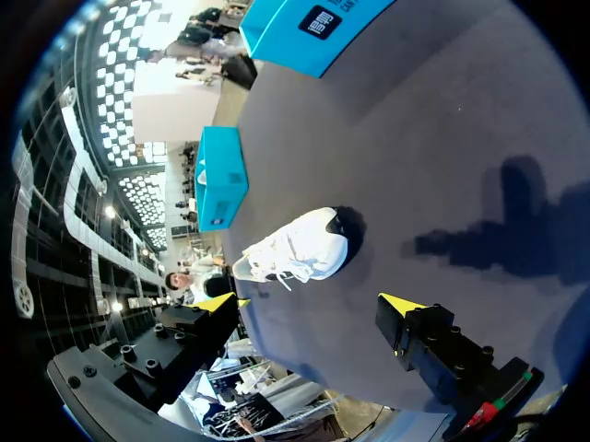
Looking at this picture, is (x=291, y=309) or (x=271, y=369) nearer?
(x=291, y=309)

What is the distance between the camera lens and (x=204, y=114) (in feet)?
14.192

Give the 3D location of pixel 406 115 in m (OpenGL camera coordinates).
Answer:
(0.121, 0.137, -0.189)

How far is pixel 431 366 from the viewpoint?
0.044 m

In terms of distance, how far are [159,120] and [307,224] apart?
622.6cm

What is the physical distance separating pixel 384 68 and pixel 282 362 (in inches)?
33.88

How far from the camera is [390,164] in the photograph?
22.2 centimetres

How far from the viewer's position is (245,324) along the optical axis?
0.928 m

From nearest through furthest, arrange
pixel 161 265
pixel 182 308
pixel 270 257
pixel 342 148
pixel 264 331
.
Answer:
pixel 182 308 → pixel 342 148 → pixel 270 257 → pixel 264 331 → pixel 161 265

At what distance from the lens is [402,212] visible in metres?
0.218

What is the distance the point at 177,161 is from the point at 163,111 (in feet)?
8.089

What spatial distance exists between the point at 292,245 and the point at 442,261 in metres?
0.203

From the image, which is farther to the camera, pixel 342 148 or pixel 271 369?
pixel 271 369

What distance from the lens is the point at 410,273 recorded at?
21.5cm

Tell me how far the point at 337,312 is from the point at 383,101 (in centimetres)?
35.3

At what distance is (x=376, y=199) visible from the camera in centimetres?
24.7

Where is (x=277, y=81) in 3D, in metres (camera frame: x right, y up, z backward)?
(-0.080, 0.389, -0.409)

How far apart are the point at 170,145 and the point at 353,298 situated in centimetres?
773.0

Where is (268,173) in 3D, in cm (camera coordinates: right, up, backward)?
(-10.1, 13.7, -48.2)

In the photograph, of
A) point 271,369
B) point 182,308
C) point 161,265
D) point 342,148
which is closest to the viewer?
point 182,308

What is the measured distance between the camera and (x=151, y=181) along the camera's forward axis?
5280 millimetres

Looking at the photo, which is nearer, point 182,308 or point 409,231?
point 182,308

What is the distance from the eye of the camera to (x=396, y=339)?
7.7 cm
